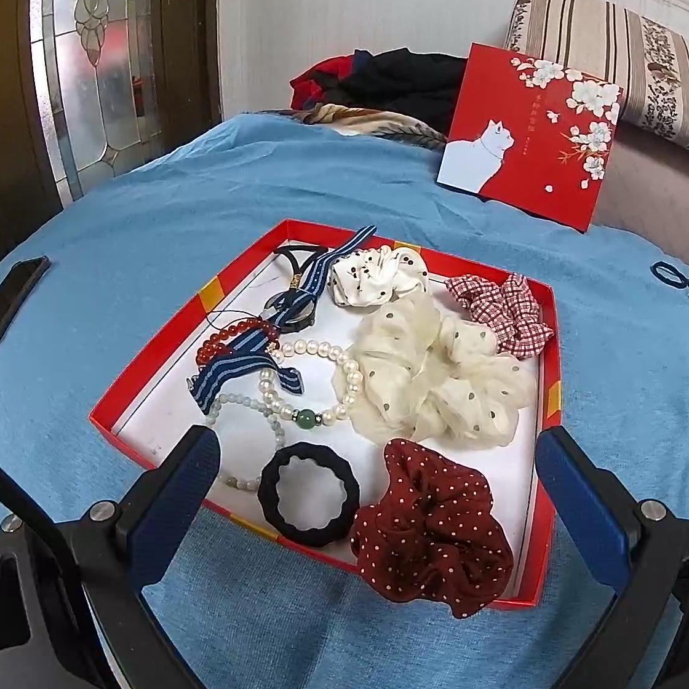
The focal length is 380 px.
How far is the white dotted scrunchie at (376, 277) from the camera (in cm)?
28.6
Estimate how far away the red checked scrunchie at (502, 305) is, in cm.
28.7
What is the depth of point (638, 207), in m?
0.492
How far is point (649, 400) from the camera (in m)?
0.249
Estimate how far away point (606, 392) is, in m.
0.255
